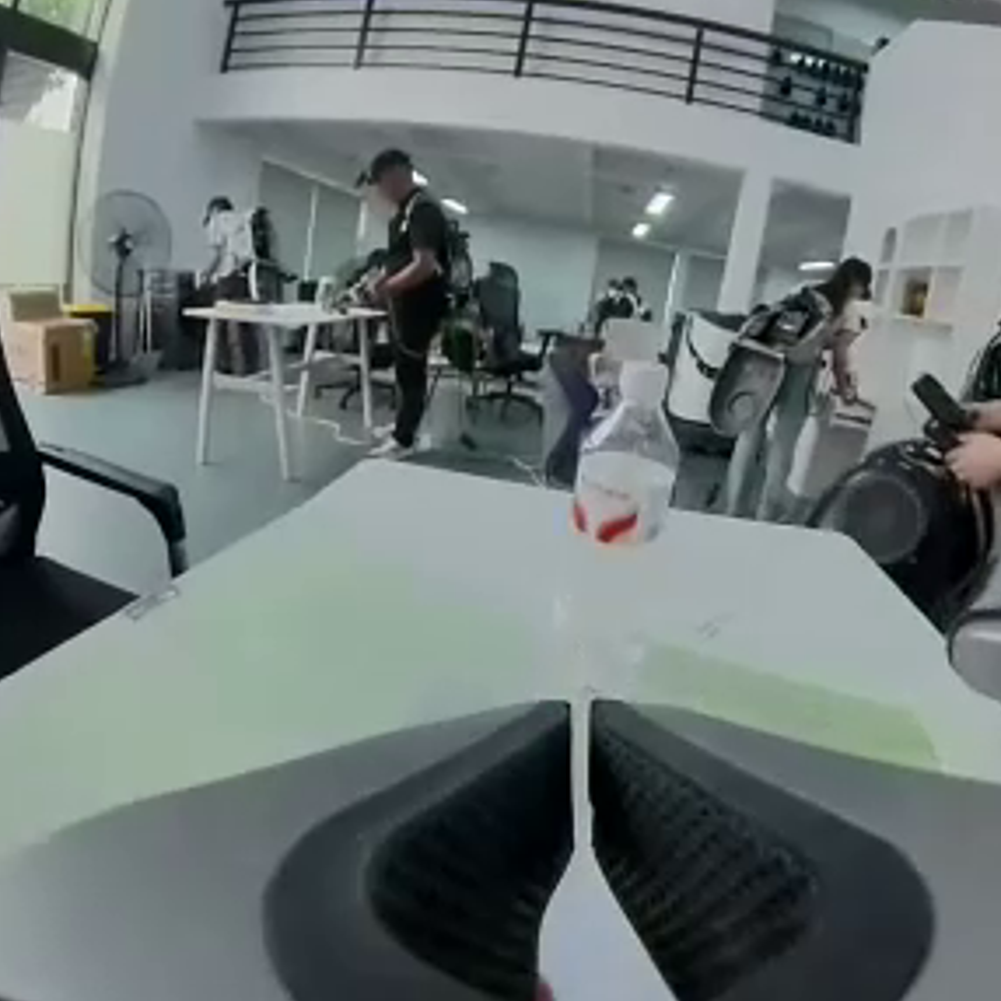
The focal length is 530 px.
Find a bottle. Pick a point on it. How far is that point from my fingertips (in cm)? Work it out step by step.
Where the fingertips would meet: at (614, 680), depth ≈ 11.0 cm
Bottle: at (624, 484), depth ≈ 35.9 cm
Forward = object depth - fingertip depth = 35.9 - 11.0 = 24.9 cm
Right of the fingertips ≈ 2.3 cm
Down from the fingertips ≈ -2.1 cm
Distance = sqrt(forward^2 + right^2 + down^2) = sqrt(24.9^2 + 2.3^2 + (-2.1)^2) = 25.1 cm
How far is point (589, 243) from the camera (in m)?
7.014
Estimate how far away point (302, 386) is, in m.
3.381
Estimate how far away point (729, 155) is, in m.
4.605
